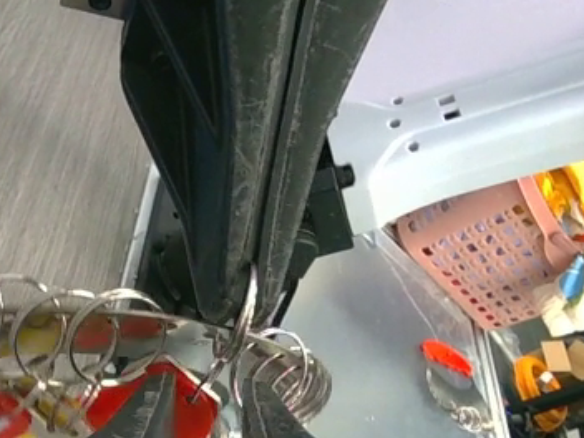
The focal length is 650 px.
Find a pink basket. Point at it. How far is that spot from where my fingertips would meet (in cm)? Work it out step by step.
Where the fingertips would meet: pixel (204, 389), depth ≈ 14.9 cm
Pink basket: pixel (491, 244), depth ≈ 77.4 cm
Ahead = object depth − fingertip depth = 77.4 − 14.9 = 62.5 cm
Right of the fingertips ≈ 33.4 cm
Down from the fingertips ≈ -10.1 cm
Straight-line distance = √(ahead² + right² + down²) = √(62.5² + 33.4² + (-10.1)²) = 71.6 cm
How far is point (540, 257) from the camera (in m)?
0.773
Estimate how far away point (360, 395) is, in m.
0.590
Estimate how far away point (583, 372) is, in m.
3.573
